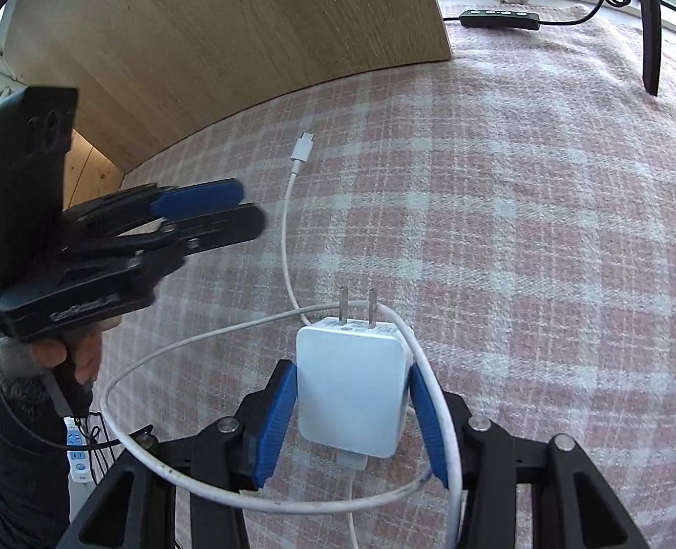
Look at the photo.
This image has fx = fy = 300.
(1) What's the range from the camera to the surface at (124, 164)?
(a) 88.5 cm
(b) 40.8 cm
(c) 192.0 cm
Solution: b
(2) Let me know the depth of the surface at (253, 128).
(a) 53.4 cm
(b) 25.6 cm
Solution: b
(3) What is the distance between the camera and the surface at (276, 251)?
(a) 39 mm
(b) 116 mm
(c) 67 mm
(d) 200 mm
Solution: d
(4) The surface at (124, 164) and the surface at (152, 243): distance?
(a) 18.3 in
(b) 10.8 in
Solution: a
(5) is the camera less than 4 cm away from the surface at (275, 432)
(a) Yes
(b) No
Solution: b
